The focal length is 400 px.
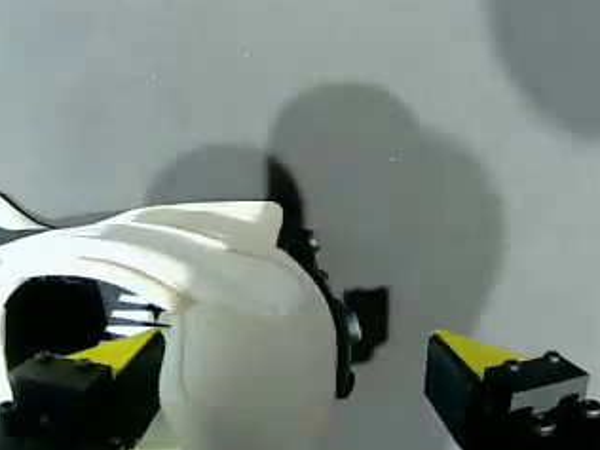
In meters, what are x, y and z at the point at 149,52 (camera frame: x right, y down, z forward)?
(-0.073, -0.081, 0.170)

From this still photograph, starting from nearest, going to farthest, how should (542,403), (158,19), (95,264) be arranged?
(542,403) < (95,264) < (158,19)

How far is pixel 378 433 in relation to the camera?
192 millimetres

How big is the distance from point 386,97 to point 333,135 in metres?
0.031

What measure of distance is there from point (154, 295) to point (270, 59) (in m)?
0.125

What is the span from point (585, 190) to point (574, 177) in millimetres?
12

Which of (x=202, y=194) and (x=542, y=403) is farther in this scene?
(x=202, y=194)

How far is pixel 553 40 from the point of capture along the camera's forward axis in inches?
6.76

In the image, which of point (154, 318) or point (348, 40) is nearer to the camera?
point (154, 318)

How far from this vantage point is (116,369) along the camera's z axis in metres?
0.077

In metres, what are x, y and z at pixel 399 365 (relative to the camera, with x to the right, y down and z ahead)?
(0.049, 0.071, 0.188)

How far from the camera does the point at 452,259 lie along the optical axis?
0.183m

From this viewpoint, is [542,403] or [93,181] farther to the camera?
[93,181]

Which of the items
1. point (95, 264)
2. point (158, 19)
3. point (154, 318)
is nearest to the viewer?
point (95, 264)

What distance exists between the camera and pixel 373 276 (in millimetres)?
183

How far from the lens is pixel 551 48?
0.565 ft

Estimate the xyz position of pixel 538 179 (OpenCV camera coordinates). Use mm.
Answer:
(122, -21, 180)

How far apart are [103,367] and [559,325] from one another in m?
0.220

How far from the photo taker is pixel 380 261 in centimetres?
18.2

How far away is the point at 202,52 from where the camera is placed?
0.171 meters

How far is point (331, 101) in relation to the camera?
0.174 m

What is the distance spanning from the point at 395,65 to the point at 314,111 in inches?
1.76

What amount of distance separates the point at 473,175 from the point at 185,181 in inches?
5.32
